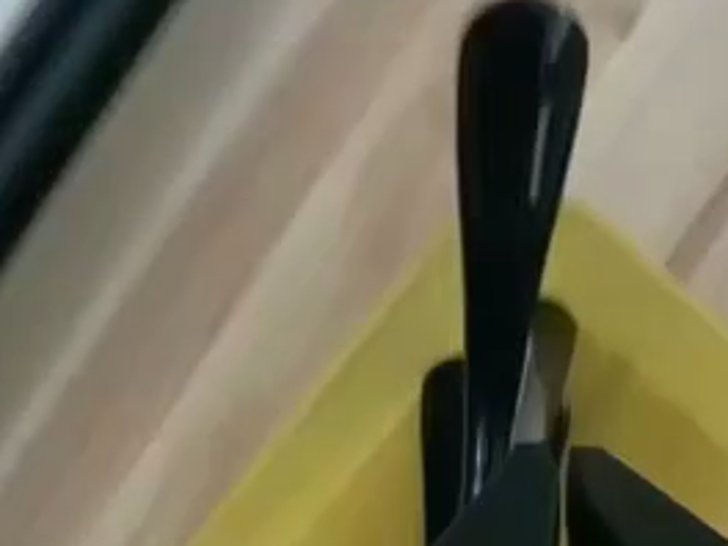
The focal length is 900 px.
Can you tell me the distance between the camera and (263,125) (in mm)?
223

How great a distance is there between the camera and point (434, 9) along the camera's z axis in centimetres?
22.0

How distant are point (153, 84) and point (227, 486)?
0.325 ft

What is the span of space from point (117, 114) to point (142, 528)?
3.93 inches

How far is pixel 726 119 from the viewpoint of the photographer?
0.677 feet

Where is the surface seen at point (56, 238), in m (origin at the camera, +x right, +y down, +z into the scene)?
(-0.073, -0.008, 0.227)

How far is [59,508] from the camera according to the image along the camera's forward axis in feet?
0.721

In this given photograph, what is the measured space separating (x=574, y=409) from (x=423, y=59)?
3.61 inches

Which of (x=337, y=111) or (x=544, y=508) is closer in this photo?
(x=544, y=508)

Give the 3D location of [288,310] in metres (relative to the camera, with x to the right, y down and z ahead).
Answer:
(-0.017, 0.009, 0.217)

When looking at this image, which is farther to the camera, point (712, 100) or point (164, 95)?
point (164, 95)

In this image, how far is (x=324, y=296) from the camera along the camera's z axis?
0.216 metres

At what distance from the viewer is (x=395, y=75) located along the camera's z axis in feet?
0.721

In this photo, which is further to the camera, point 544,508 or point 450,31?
point 450,31

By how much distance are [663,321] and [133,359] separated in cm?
12.6

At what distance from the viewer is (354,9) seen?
22.3cm

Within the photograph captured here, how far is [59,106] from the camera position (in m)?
0.219
